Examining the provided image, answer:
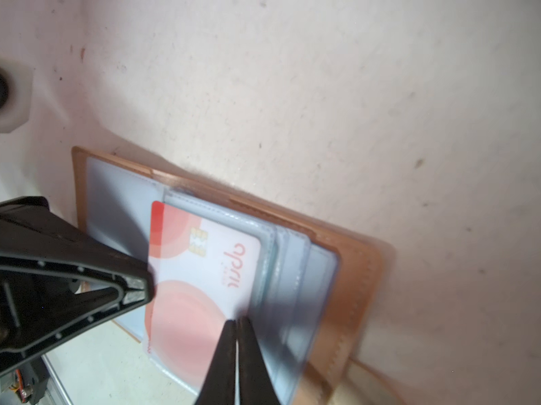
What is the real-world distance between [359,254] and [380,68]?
0.173 ft

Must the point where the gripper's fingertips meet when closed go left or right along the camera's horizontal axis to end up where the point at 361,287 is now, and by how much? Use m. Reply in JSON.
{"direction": "right", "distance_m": 0.046}

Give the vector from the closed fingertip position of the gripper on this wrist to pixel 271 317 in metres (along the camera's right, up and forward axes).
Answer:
(0.015, 0.006, 0.001)

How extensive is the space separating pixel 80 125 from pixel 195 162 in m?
0.094

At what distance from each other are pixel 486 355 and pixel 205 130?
113 mm

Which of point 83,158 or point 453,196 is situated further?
point 83,158

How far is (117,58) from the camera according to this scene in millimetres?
104

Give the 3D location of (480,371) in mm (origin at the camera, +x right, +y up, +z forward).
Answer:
(60, -46, 76)

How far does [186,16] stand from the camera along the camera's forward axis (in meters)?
0.086

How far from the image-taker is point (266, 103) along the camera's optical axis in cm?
8.1

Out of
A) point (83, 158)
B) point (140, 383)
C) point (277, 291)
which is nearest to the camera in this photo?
point (277, 291)

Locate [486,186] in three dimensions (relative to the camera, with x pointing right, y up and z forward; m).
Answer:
(0.054, 0.004, 0.067)

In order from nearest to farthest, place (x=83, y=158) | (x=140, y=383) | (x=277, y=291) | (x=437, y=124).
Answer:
(x=437, y=124) < (x=277, y=291) < (x=83, y=158) < (x=140, y=383)

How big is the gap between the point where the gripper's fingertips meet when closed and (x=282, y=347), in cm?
2.0

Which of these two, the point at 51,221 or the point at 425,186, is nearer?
the point at 425,186

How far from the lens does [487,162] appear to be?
0.066m

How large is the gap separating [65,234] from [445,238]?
0.157 m

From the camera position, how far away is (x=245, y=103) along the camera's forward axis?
84mm

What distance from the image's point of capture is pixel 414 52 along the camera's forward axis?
6.7 centimetres

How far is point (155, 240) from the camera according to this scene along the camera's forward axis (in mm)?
108

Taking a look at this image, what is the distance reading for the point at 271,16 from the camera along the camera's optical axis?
7.6cm

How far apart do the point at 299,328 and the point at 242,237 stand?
0.040m

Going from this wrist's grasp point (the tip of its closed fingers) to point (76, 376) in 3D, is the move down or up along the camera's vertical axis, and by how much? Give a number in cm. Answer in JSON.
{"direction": "down", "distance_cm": 10.8}

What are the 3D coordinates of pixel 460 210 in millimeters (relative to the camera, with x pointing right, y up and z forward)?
(50, -2, 70)

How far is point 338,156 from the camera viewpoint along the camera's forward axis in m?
0.077

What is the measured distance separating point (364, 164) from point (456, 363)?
2.47 inches

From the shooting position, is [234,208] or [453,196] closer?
[453,196]
